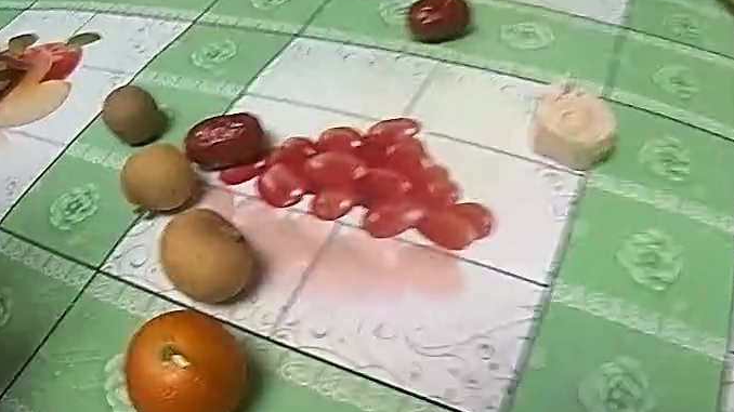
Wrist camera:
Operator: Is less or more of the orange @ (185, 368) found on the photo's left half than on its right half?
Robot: more
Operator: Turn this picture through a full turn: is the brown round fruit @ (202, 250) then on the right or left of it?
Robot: left
